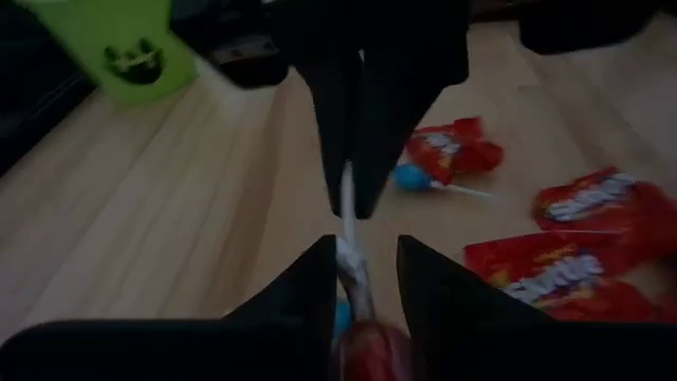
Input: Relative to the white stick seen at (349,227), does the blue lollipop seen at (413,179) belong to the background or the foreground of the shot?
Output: the background
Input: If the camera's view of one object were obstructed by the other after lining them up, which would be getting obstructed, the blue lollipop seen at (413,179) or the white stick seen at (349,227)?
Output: the blue lollipop
